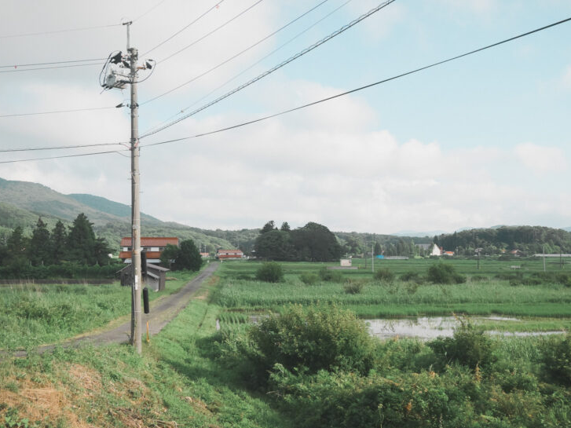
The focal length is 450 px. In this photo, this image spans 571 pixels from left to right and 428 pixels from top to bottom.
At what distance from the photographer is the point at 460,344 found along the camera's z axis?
1898 cm

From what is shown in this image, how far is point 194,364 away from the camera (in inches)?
770

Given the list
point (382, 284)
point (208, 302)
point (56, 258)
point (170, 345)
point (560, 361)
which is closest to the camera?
point (560, 361)

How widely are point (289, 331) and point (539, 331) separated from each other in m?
21.5

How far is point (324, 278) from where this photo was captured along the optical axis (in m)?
69.9

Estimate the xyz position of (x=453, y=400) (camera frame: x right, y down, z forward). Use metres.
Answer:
(5.23, 5.81, 13.65)

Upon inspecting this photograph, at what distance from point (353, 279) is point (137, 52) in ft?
154

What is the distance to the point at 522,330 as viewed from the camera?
3066 cm

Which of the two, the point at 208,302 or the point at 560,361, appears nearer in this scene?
the point at 560,361

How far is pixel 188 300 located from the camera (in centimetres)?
4238

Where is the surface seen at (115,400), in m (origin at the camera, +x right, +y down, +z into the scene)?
(-4.34, 4.80, 12.18)

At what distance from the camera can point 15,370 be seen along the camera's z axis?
11.2 meters

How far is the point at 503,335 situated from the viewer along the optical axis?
27.6 meters

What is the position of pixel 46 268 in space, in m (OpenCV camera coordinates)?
(-34.49, 7.97, 69.17)

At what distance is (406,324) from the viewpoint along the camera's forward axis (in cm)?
3471

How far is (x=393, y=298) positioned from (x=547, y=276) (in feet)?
113

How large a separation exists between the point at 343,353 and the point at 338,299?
2708cm

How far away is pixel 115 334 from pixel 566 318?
113 feet

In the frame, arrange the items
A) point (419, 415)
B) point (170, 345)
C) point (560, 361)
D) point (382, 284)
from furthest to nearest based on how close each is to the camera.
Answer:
point (382, 284) > point (170, 345) > point (560, 361) > point (419, 415)

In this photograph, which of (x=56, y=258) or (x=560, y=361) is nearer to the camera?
(x=560, y=361)

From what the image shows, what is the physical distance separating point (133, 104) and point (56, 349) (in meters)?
9.58

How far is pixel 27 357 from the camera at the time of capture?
12.2 meters

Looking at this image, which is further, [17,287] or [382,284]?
[382,284]
